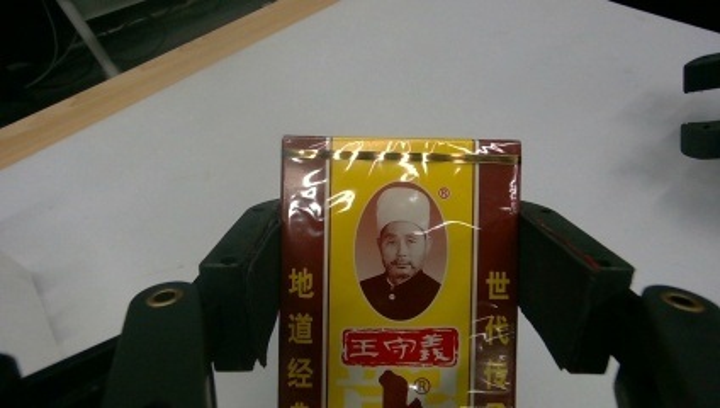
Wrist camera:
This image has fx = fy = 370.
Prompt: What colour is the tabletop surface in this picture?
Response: White or light grey

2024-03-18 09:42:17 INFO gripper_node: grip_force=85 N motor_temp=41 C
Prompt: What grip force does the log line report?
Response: The log line reports a grip force of 85 N.

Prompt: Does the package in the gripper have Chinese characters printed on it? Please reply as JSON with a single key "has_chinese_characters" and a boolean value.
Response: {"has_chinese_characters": true}

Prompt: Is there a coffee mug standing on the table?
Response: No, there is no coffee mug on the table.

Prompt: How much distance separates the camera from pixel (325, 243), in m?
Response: around 0.092 m

